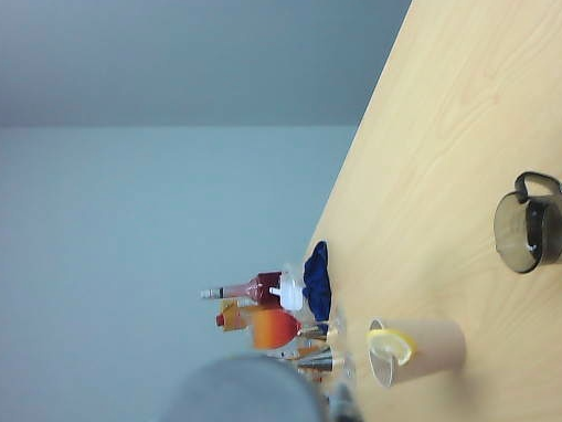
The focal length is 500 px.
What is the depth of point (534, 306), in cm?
44.5
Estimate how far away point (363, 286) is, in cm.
91.6
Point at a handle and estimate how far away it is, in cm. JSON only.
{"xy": [548, 181], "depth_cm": 38.7}
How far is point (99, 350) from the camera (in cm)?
219.2
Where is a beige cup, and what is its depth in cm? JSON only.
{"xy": [441, 345], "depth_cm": 55.3}
